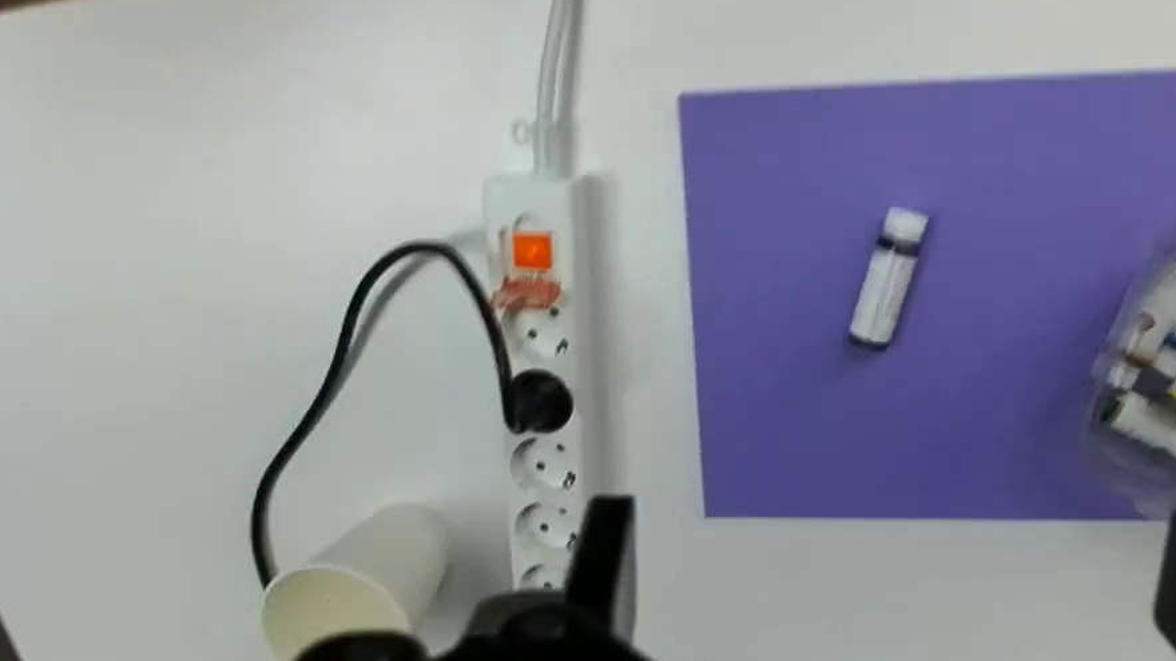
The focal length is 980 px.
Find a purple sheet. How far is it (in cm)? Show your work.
Pixel: (1024, 273)
Opposite edges: (993, 80), (1012, 518)
Apparent size = √((1012 − 993)² + (518 − 80)²) = 438 px
Real size ≈ 25.6 cm
Distance from the camera = focal length × real size ÷ apparent size = 980 × 25.6 ÷ 438 = 57.3 cm
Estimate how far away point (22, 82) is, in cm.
56.4
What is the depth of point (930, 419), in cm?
58.5
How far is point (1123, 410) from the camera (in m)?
0.545
